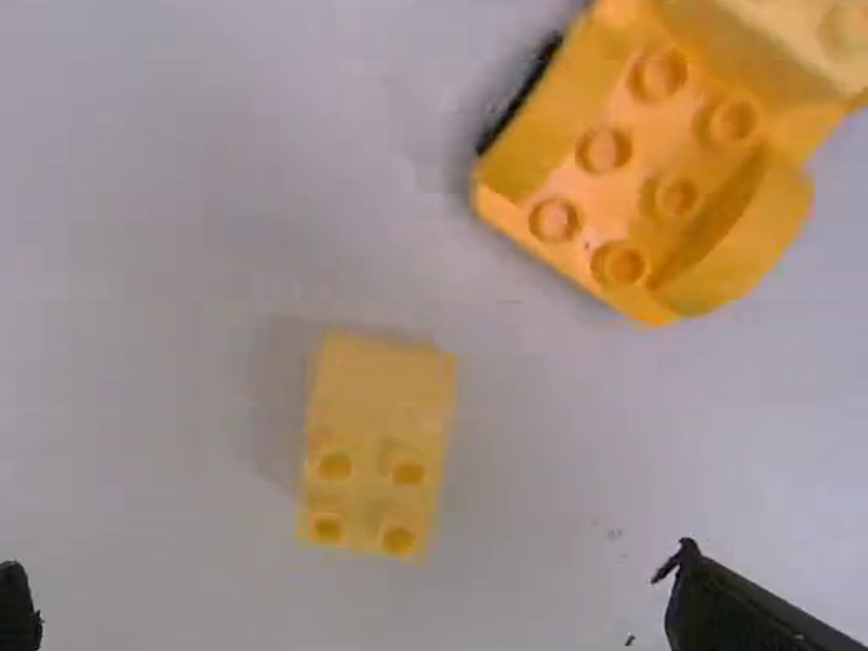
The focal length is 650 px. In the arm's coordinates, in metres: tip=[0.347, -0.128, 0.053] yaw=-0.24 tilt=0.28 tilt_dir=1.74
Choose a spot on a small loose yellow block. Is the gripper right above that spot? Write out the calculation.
Small loose yellow block: pixel (377, 443)
Going straight down, the gripper lands at: (380, 458)
Error right in the picture ≈ -0.001 m
Error up in the picture ≈ 0.004 m
Picture right, in the arm's axes = (cos(yaw), sin(yaw)) = (cos(-0.24), sin(-0.24)) = (0.971, -0.238)
Picture up, in the arm's axes = (-sin(yaw), cos(yaw)) = (0.238, 0.971)
Move = error right × picture right + error up × picture up = -0.001 × (0.971, -0.238) + 0.004 × (0.238, 0.971) = (0.000, 0.004) m
Goal = tip + move = (0.347, -0.128) + (0.000, 0.004) = (0.347, -0.124) m
Length of the move = √(0.000² + 0.004²) = 0.004 m
Lined up (within 0.02 m)? 0.004 < 0.02, so yes
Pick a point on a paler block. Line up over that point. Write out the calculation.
Paler block: pixel (785, 10)
Going straight down, the gripper lands at: (380, 458)
Error right in the picture ≈ 0.070 m
Error up in the picture ≈ 0.089 m
Picture right, in the arm's axes = (cos(yaw), sin(yaw)) = (cos(-0.24), sin(-0.24)) = (0.971, -0.238)
Picture up, in the arm's axes = (-sin(yaw), cos(yaw)) = (0.238, 0.971)
Move = error right × picture right + error up × picture up = 0.070 × (0.971, -0.238) + 0.089 × (0.238, 0.971) = (0.089, 0.070) m
Goal = tip + move = (0.347, -0.128) + (0.089, 0.070) = (0.436, -0.058) m
Length of the move = √(0.089² + 0.070²) = 0.113 m
Already lined up (within 0.02 m)? 0.113 ≥ 0.02, so no
